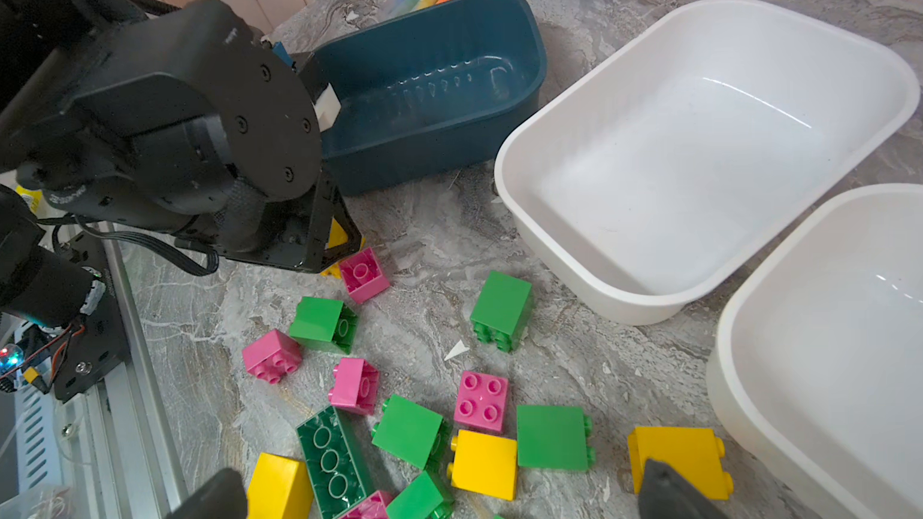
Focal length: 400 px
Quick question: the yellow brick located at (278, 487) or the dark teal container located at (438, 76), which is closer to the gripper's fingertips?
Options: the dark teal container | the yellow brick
the yellow brick
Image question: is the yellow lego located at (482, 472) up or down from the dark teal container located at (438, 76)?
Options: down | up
down
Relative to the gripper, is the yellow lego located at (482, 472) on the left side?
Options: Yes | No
No
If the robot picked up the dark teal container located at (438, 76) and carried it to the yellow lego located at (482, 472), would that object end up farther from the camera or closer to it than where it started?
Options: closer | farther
closer
